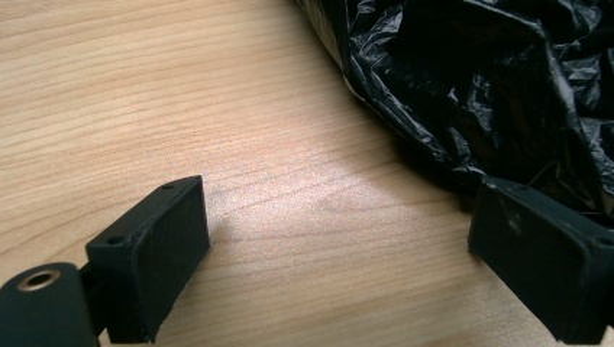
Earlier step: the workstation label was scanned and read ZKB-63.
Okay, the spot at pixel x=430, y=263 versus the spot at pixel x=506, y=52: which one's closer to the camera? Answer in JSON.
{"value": "spot at pixel x=506, y=52"}
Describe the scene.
A close view looks down at a pale surface with a wood-grain pattern. Two dark gripper fingers reach in from the lower left and lower right, with nothing held between them. Shiny, wrinkled black plastic fills the upper right corner.
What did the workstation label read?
The workstation label read ZKB-63.
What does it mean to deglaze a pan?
Loosening browned bits with liquid
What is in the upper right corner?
A crumpled black plastic bag
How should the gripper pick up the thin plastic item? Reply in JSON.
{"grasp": "pinch a raised fold", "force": "gentle but firm", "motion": "lift slowly", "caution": "avoid tearing or snagging it"}
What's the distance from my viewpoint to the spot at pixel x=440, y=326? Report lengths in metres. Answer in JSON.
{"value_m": 0.095}
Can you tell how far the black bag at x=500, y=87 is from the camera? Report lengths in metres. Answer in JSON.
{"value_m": 0.084}
